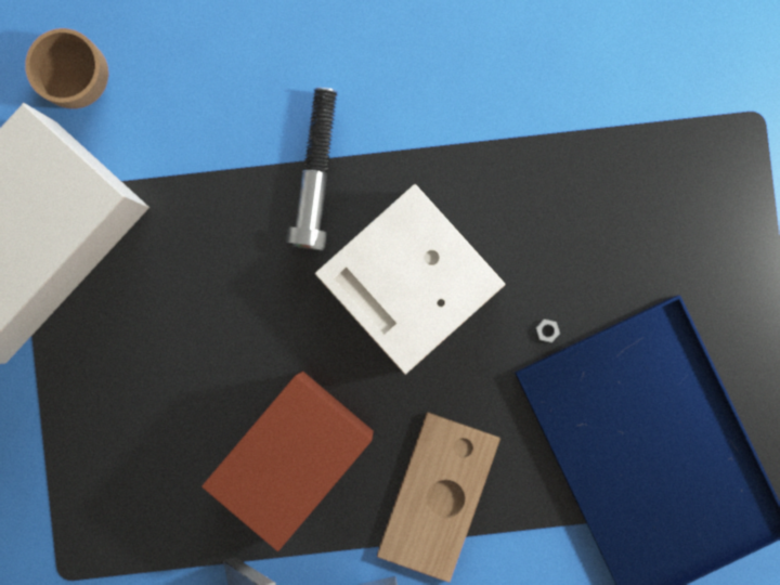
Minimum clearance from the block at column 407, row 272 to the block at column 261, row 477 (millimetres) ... 42
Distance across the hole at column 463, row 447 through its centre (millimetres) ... 12
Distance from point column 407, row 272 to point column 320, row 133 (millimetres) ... 106
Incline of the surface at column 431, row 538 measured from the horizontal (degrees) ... 0
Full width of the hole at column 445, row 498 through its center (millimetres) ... 24
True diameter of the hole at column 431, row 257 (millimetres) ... 9
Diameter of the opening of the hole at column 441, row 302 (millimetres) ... 5
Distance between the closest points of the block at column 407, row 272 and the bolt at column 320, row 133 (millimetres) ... 10
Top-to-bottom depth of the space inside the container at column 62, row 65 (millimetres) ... 23
